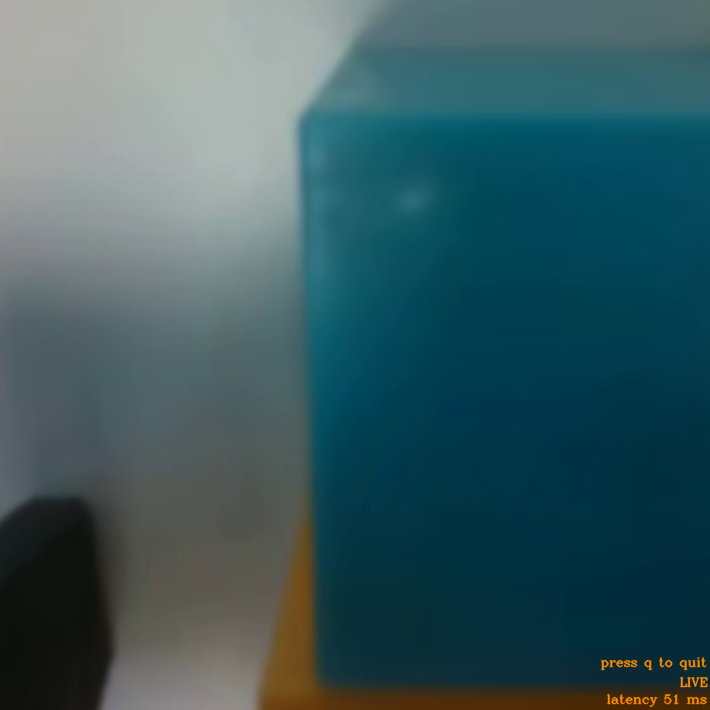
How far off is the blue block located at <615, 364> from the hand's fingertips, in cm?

5.4

